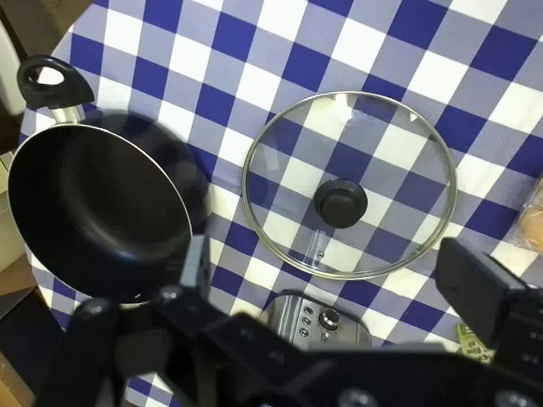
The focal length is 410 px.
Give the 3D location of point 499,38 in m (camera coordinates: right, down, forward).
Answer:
(0.216, -0.157, 0.411)

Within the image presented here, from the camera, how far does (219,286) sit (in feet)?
2.059

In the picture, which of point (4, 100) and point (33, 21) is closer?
point (4, 100)

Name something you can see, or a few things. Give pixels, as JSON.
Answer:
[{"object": "green bottle", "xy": [472, 342]}]

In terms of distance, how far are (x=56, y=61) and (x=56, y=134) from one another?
4.16 inches

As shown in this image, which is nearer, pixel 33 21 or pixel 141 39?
pixel 141 39

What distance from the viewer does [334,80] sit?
0.455 metres

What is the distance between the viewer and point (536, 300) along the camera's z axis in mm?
119

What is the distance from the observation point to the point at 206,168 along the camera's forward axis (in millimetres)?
531

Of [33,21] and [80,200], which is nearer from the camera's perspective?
[80,200]

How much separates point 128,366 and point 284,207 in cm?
43.4

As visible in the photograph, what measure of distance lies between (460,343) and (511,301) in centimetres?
51.8

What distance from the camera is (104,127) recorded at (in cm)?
42.2

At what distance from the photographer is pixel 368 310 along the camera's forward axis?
58.8 centimetres

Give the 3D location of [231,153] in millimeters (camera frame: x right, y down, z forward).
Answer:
(-51, -62, 515)

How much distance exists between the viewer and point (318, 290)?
591mm

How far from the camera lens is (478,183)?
0.478m

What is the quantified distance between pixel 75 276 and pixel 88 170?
0.147m
